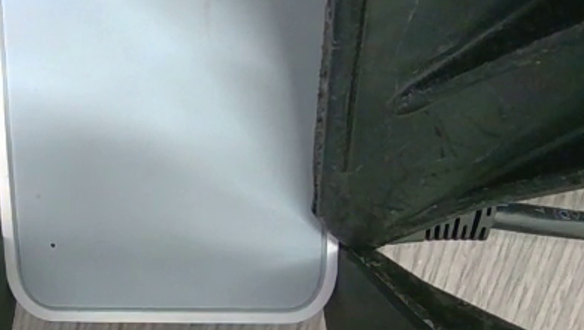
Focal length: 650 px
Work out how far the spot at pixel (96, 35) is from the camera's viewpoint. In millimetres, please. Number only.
119
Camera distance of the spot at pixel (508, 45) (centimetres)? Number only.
9.4
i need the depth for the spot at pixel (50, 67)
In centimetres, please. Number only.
11.9
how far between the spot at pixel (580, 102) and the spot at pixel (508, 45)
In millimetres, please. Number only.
14
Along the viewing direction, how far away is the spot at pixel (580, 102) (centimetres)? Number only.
9.9
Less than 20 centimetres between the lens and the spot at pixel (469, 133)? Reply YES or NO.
YES
